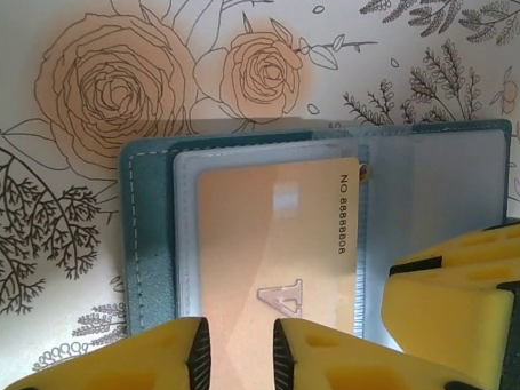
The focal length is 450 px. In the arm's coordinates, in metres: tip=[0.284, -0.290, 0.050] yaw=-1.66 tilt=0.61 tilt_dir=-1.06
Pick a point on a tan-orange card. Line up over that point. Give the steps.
Tan-orange card: pixel (277, 222)
Spot straight below the gripper: (192, 296)
Offset right in the image ~ 0.026 m
Offset up in the image ~ 0.017 m
Image right, in the arm's axes = (cos(yaw), sin(yaw)) = (cos(-1.66), sin(-1.66)) = (-0.089, -0.996)
Image up, in the arm's axes = (-sin(yaw), cos(yaw)) = (0.996, -0.089)
Move = offset right * image right + offset up * image up = 0.026 * (-0.089, -0.996) + 0.017 * (0.996, -0.089) = (0.015, -0.027) m
Target = tip + move = (0.284, -0.290) + (0.015, -0.027) = (0.299, -0.317) m
Distance to move = sqrt(0.015**2 + (-0.027)**2) = 0.031 m
Lined up before the move (within 0.02 m)? 0.031 >= 0.02, so no
